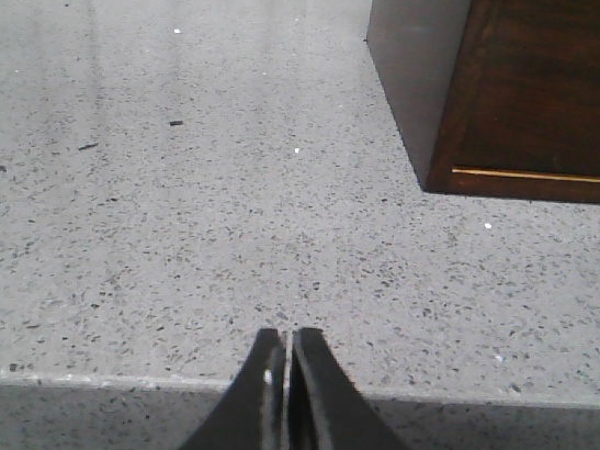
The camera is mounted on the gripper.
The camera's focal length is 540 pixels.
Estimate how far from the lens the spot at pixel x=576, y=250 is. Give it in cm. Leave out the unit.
24.4
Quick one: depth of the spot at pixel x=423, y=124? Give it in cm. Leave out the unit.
27.5
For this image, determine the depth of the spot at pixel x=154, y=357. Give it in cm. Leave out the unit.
17.8
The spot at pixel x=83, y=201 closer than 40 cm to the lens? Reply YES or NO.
YES.
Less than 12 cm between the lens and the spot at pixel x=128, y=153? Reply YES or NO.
NO.
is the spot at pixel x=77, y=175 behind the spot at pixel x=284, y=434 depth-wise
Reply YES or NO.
YES.
